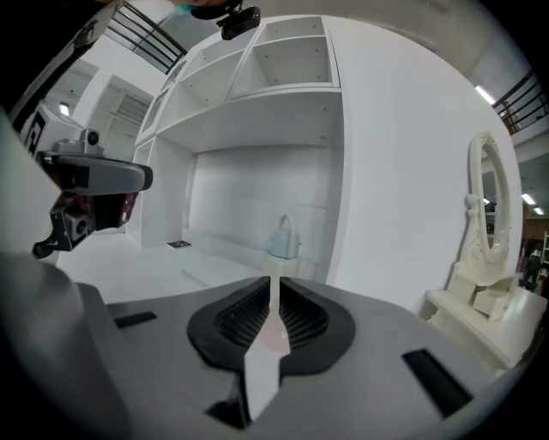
Check whether the surface at x=307, y=277 lies at a greater depth than the surface at x=196, y=189.
no
Which of these is closer to the viewer: the surface at x=338, y=149 or the surface at x=340, y=186?
the surface at x=340, y=186
Camera distance of the surface at x=295, y=162?
approximately 19.0 inches
How far off is the surface at x=157, y=253 from whoever took this picture?
approximately 16.6 inches
How far does the surface at x=214, y=275 lie from the point of view of this shot?
approximately 15.3 inches
Estimate the real-world distance between the surface at x=214, y=275 and the surface at x=307, y=277.
approximately 13.1 inches
